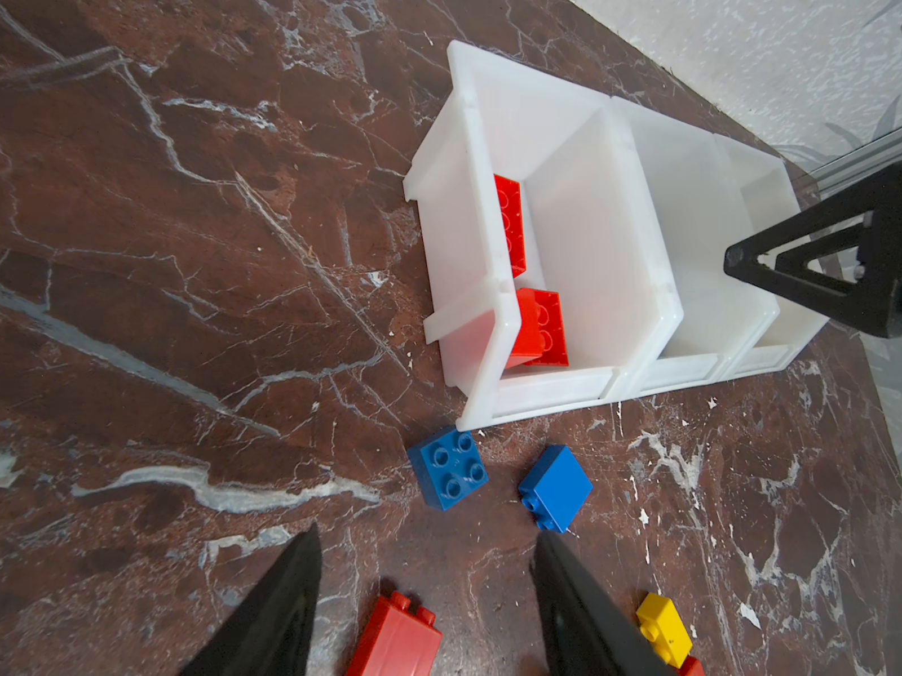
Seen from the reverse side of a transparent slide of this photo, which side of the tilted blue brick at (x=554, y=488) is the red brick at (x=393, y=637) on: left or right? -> Right.
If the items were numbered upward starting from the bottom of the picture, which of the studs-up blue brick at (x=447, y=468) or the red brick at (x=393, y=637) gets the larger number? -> The studs-up blue brick.
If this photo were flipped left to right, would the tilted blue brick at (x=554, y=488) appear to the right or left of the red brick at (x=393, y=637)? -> Left.
